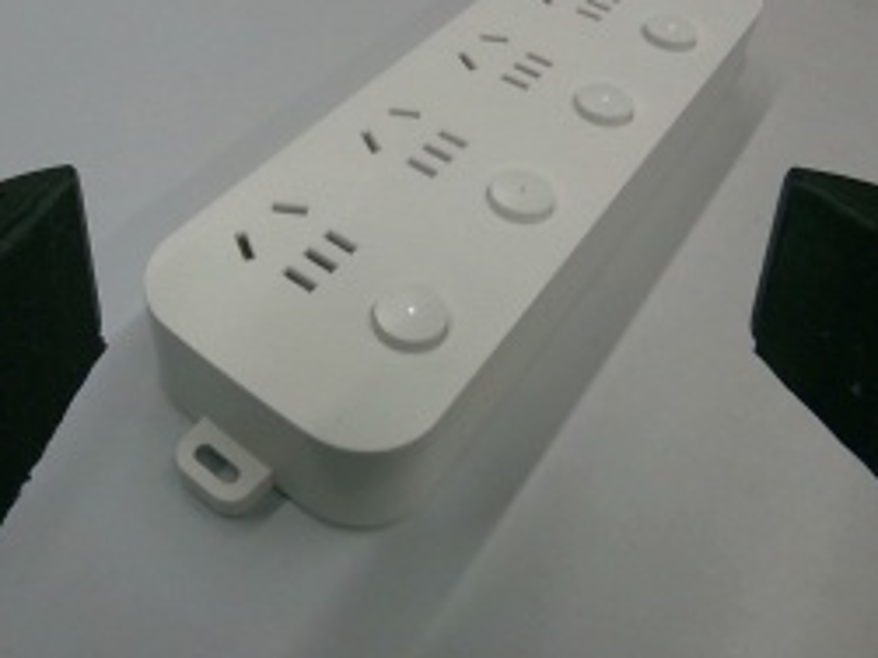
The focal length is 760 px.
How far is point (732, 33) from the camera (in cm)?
21.8
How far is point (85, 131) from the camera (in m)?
0.227
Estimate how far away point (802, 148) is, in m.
0.231
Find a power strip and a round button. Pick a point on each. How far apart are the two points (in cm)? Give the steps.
Power strip: at (362, 288), depth ≈ 15.1 cm
Round button: at (411, 313), depth ≈ 14.6 cm
Difference in the image plane ≈ 1.0 cm
Depth difference = 15.1 − 14.6 = 0.5 cm
Straight-line distance = √(difference in the image plane² + depth difference²) = √(1.0² + 0.5²) = 1.1 cm
